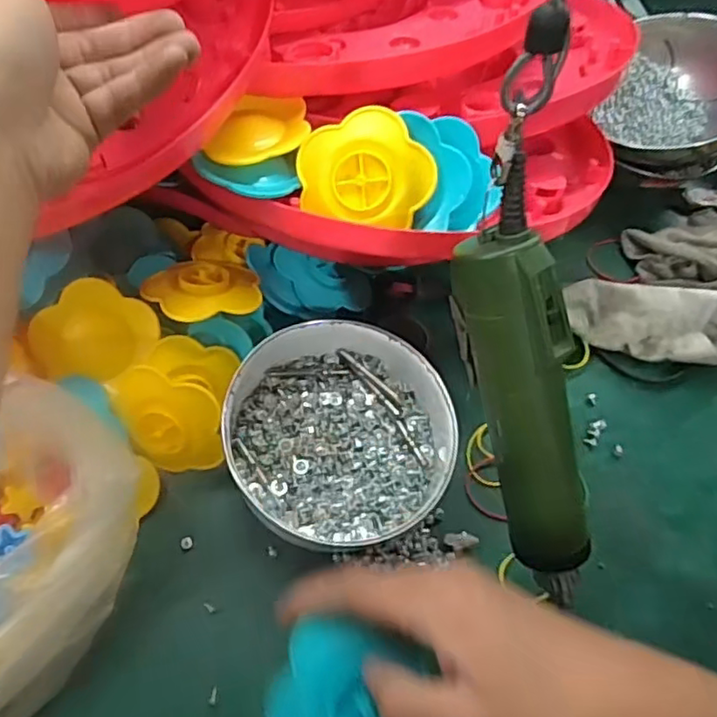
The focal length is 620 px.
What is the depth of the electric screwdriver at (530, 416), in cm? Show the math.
Edge pixels: (475, 235), (568, 600)
Physical size across the view ≈ 19.6 cm
Apparent size = √((568 − 475)² + (600 − 235)²) = 377 px
Distance = focal length × physical size / apparent size = 620 × 19.6 / 377 = 32.2 cm
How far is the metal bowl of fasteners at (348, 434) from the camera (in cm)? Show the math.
Edge pixels: (220, 435), (459, 435)
Physical size across the view ≈ 15.8 cm
Apparent size = 459 − 220 = 239 px
Distance = focal length × physical size / apparent size = 620 × 15.8 / 239 = 41.0 cm
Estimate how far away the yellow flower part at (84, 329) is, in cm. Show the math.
Edge pixels: (26, 330), (161, 329)
Physical size across the view ≈ 8.6 cm
Apparent size = √((161 − 26)² + (330 − 329)²) = 135 px
Distance = focal length × physical size / apparent size = 620 × 8.6 / 135 = 39.5 cm
